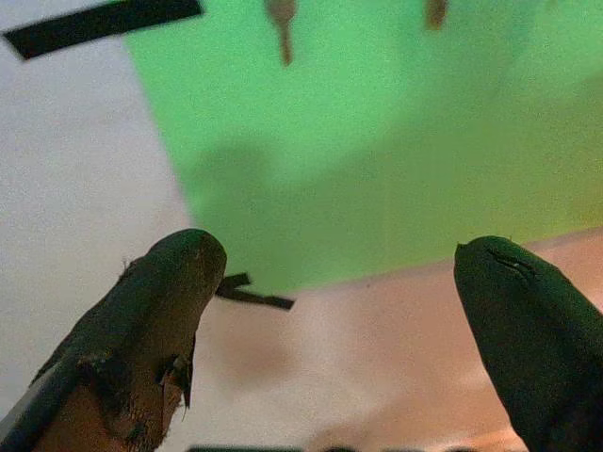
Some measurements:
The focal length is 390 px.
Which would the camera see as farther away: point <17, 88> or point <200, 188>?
point <200, 188>
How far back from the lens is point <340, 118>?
253 mm
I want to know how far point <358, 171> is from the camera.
281 mm
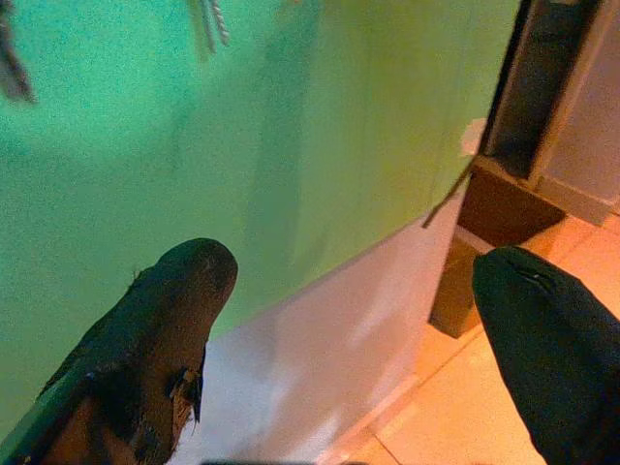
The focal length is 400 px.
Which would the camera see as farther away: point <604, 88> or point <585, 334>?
point <604, 88>
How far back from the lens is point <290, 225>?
313 mm
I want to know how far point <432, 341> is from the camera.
893 mm
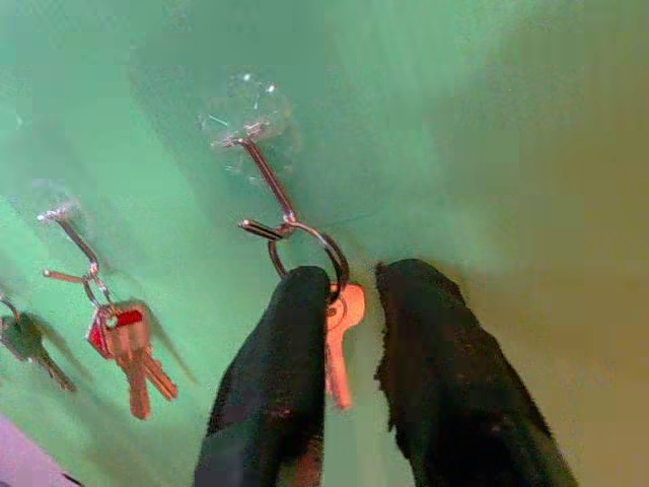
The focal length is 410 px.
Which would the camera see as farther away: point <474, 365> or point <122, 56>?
point <122, 56>
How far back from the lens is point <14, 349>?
211 mm
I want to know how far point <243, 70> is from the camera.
86 mm
